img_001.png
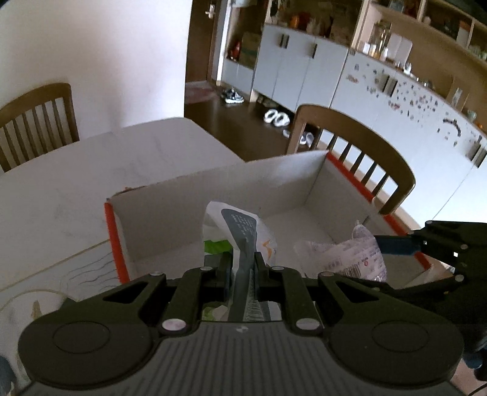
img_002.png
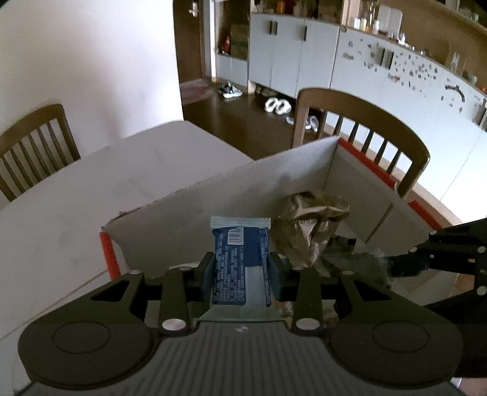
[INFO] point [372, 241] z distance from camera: 0.262 meters
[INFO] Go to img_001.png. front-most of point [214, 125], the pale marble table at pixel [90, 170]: the pale marble table at pixel [90, 170]
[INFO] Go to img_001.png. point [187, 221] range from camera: 0.253 meters
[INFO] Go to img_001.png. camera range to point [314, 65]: 1.646 meters
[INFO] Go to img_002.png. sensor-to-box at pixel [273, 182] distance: 0.245 meters
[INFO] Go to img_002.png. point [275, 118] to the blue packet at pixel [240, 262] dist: 2.131 meters
